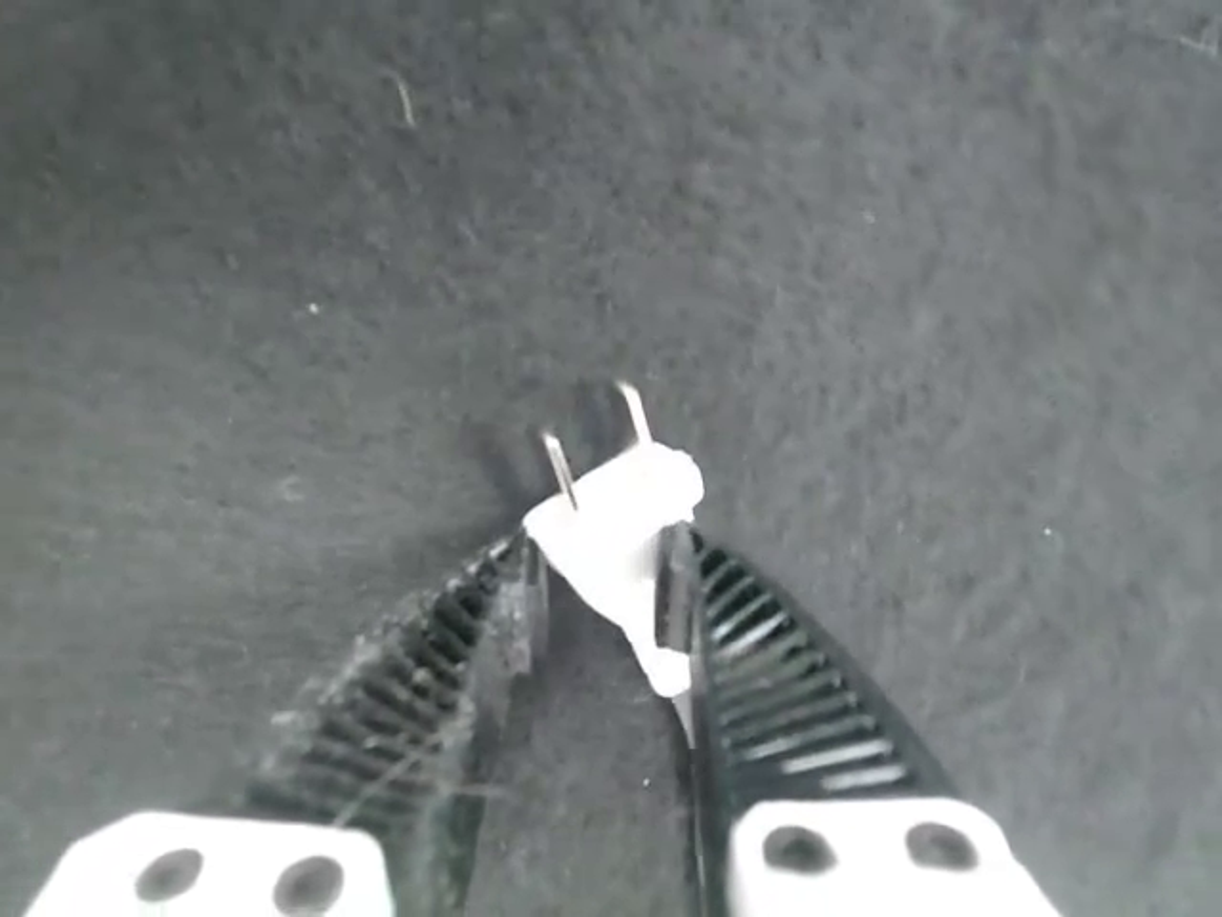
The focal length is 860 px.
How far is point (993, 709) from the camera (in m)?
0.153
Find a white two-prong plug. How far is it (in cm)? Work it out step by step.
Position in the image: (600, 526)
Opposite edges: (578, 593), (704, 490)
Size in the image = √((704 - 578)² + (593 - 490)²) = 163 px
Real size ≈ 2.4 cm
Depth = focal length × real size / size in the image = 860 × 2.4 / 163 = 12.7 cm
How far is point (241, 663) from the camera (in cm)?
12.6
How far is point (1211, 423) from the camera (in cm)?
13.8
